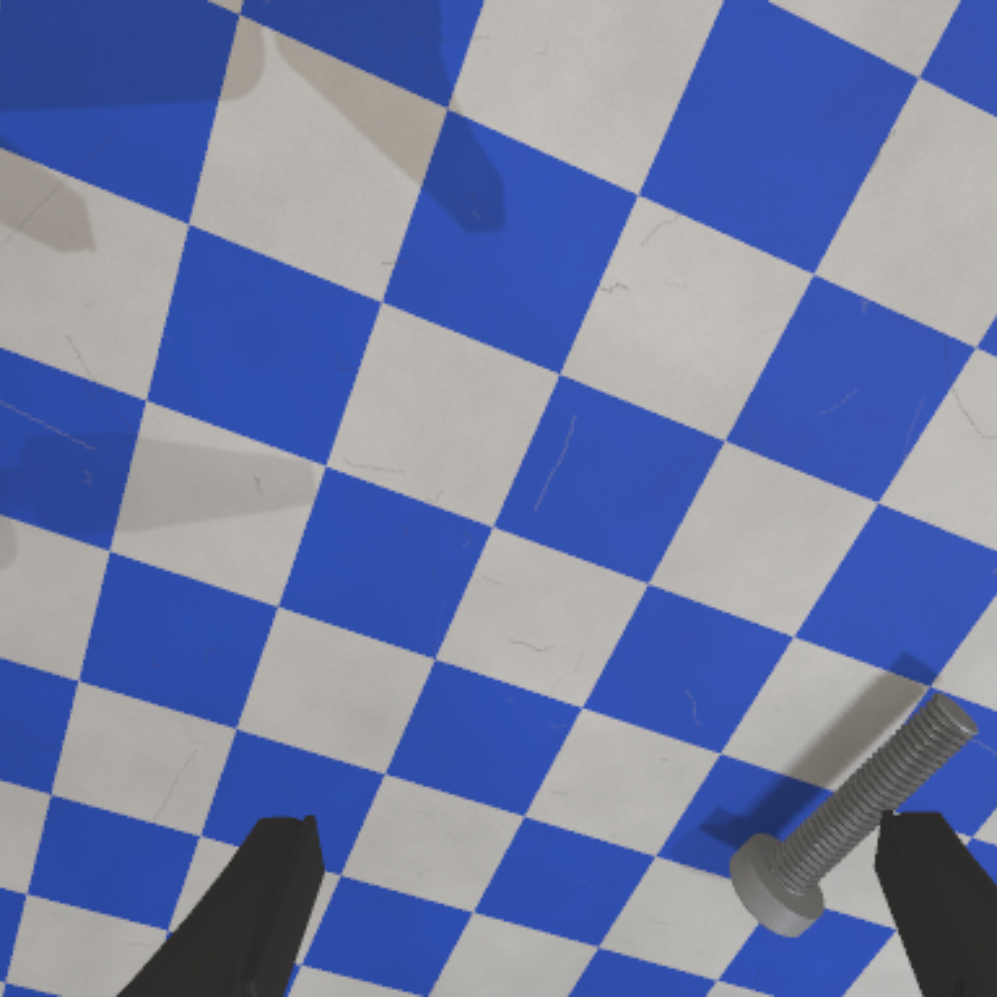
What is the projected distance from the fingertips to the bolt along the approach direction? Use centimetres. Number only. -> 11.5
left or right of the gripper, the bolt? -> right
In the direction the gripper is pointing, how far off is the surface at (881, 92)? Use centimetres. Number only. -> 12.9
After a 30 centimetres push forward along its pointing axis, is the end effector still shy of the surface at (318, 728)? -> No
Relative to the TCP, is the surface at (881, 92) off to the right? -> Yes
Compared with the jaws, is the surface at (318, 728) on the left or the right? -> left
